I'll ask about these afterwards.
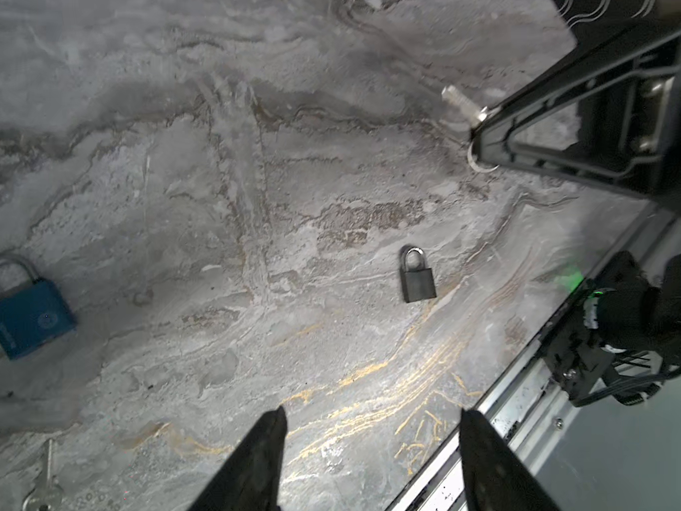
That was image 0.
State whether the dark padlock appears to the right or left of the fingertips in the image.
left

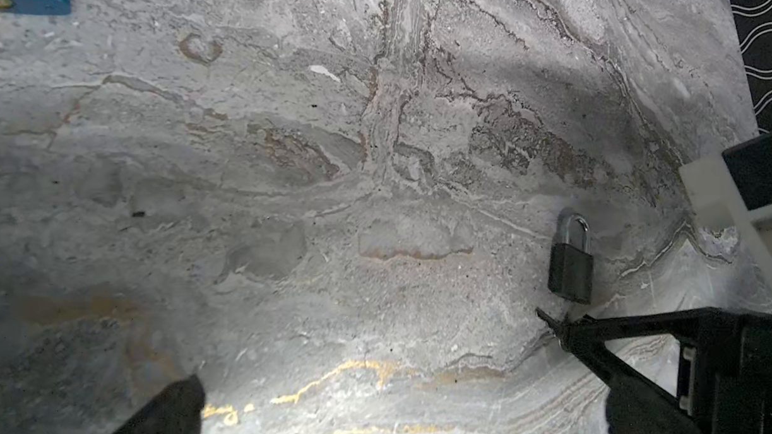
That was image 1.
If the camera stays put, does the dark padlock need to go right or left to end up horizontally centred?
left

